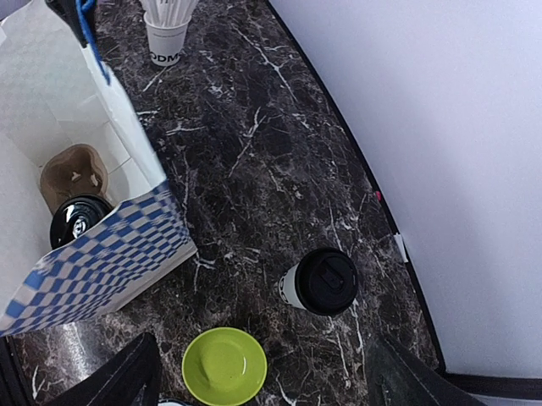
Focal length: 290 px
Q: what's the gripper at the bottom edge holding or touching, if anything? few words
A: nothing, jaws are open
Q: What's the z-distance of point 498,309 from the camera? No need to be exact. Don't use digits.
A: thirty-seven centimetres
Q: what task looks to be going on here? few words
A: packing lidded cups into a bag
Q: What depth would a depth sensor at the camera report for point 352,298? No need to be exact. Don't use digits.
A: thirty-four centimetres
Q: distance between the brown cardboard carrier located at 74,173 and point 395,352? No need to be exact. Don't use digits.
A: forty-four centimetres
Q: I'm trying to tell which is farther from the camera, point 395,352 or the brown cardboard carrier located at 74,173.
A: the brown cardboard carrier located at 74,173
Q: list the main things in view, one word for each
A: cups, straws, bag, carrier, dish, counter
